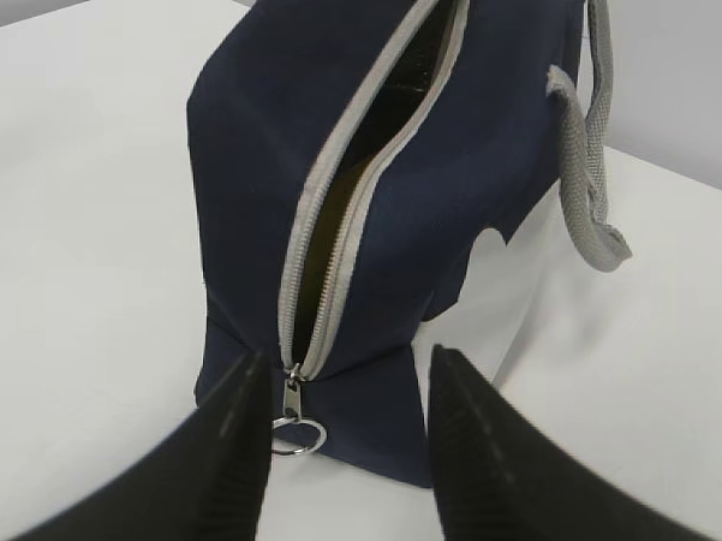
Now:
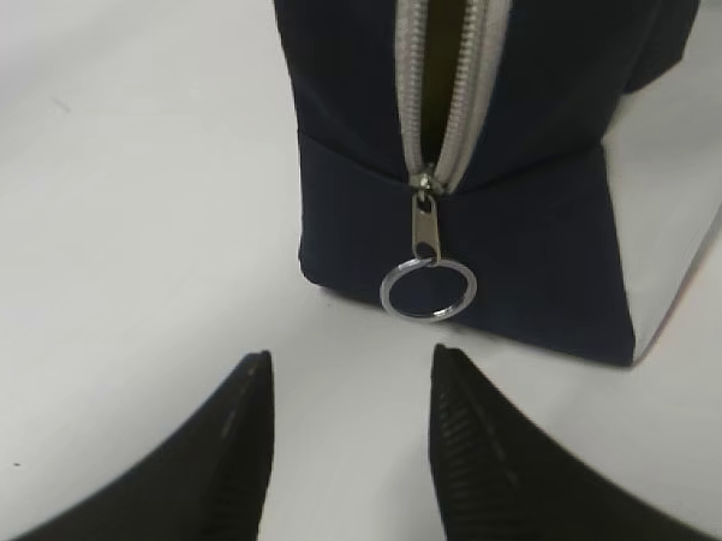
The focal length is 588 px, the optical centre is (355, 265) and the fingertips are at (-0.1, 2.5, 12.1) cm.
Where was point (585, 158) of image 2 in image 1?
[400, 355]
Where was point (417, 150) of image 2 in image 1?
[289, 351]
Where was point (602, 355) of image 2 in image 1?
[413, 479]
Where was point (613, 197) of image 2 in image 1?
[418, 378]
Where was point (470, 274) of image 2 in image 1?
[322, 428]
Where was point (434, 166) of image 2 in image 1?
[300, 365]
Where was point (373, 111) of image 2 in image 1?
[261, 325]
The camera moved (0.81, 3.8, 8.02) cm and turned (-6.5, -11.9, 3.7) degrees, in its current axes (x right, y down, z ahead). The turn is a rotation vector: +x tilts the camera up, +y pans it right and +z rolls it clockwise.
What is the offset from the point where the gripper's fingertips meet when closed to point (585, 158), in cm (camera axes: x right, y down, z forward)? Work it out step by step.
Match in image 1: (400, 355)
Lens distortion: small
Corrected for the turn = (400, 355) rotated by (6.5, 11.9, -3.7) degrees = (529, 282)
Parallax in y = 282 - 158 = 124 px
Pixels from centre = 282 - 265 = 17 px
Depth = (focal length * move down - pixels from centre * move ahead) / parallax = (588 * 3.8 - 17 * 8.02) / 124 = (2234.4 - 136.34) / 124 = 2098.06 / 124 = 16.9 cm
Right of the camera = (x - centre x) * depth / focal length = (585 - 355) * 16.9 / 588 = 6.6 cm
Down from the camera = (y - centre y) * depth / focal length = (158 - 265) * 16.9 / 588 = -3.1 cm
From the fingertips = (right, down, depth) - fingertips = (6.6, -3.1, 16.9) - (-0.1, 2.5, 12.1) = (6.7, -5.6, 4.8) cm
If I closed now, would that point be between the fingertips? no
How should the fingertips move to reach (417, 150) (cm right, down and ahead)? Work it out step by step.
Match in image 1: (289, 351)
Lens distortion: small
Corrected for the turn = (289, 351) rotated by (6.5, 11.9, -3.7) degrees = (415, 284)
Parallax in y = 284 - 150 = 134 px
Pixels from centre = 284 - 265 = 19 px
Depth = (focal length * move down - pixels from centre * move ahead) / parallax = (588 * 3.8 - 19 * 8.02) / 134 = (2234.4 - 152.38) / 134 = 2082.02 / 134 = 15.5 cm
Right of the camera = (x - centre x) * depth / focal length = (417 - 355) * 15.5 / 588 = 1.6 cm
Down from the camera = (y - centre y) * depth / focal length = (150 - 265) * 15.5 / 588 = -3.0 cm
From the fingertips = (right, down, depth) - fingertips = (1.6, -3.0, 15.5) - (-0.1, 2.5, 12.1) = (1.7, -5.5, 3.4) cm
If I closed now, would that point be between the fingertips? no
